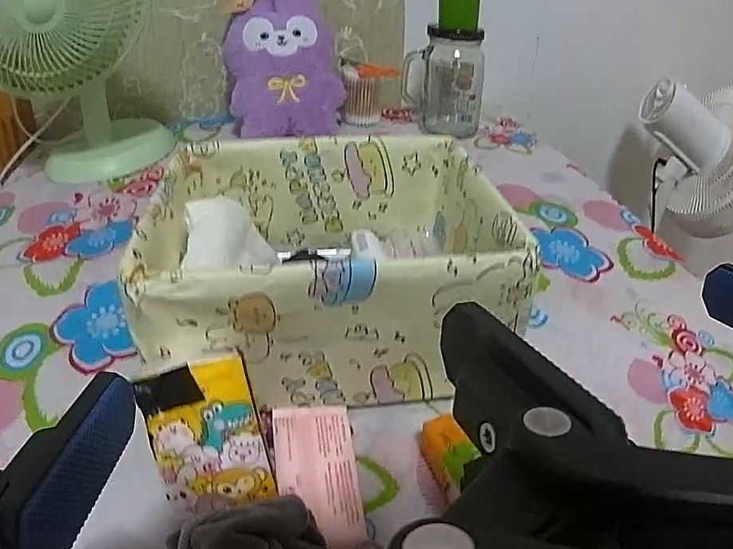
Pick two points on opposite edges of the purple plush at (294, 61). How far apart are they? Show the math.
True size ≈ 13.3 cm
Edges: (229, 70), (336, 56)
Apparent size = √((336 - 229)² + (70 - 56)²) = 108 px
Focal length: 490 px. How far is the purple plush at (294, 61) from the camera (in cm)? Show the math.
Distance = focal length × true size / apparent size = 490 × 13.3 / 108 = 60.3 cm
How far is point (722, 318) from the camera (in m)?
0.122
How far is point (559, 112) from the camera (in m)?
0.765
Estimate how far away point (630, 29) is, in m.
0.698
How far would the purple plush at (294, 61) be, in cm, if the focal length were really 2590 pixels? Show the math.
Distance = focal length × true size / apparent size = 2590 × 13.3 / 108 = 319.0 cm
